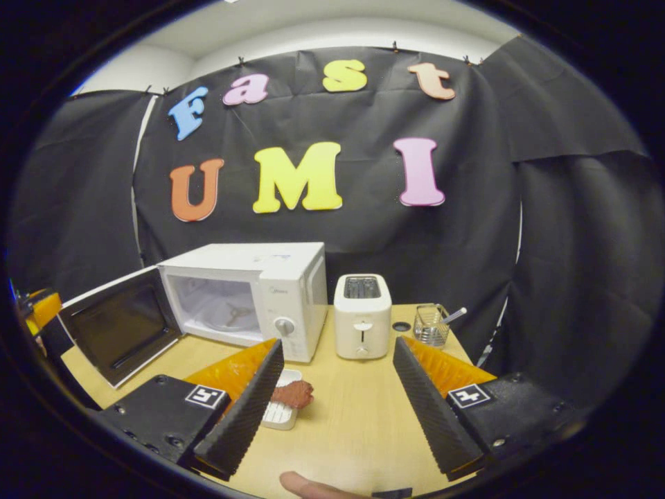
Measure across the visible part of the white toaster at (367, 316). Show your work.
Physical span: about 12.0 cm
Edges: (334, 316), (390, 316)
Span in the image = 390 - 334 = 56 px
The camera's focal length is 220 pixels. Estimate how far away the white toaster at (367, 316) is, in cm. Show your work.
Depth = focal length * physical span / span in the image = 220 * 12.0 / 56 = 47.1 cm
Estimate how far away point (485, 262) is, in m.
0.756
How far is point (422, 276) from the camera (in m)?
0.834
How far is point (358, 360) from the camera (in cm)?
46.3
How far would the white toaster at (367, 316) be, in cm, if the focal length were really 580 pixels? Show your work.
Depth = focal length * physical span / span in the image = 580 * 12.0 / 56 = 124.3 cm
